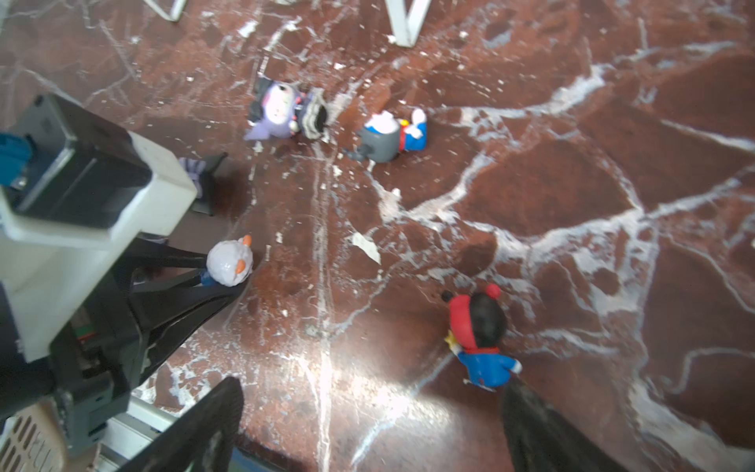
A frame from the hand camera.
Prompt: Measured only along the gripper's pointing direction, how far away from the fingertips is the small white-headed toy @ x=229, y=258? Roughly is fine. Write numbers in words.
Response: Ninety-three millimetres.

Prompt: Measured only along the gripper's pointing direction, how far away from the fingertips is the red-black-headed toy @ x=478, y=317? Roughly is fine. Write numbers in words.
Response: Forty-four millimetres.

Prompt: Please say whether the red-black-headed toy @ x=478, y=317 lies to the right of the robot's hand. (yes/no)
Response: Yes.

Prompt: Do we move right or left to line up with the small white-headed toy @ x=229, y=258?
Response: Left.

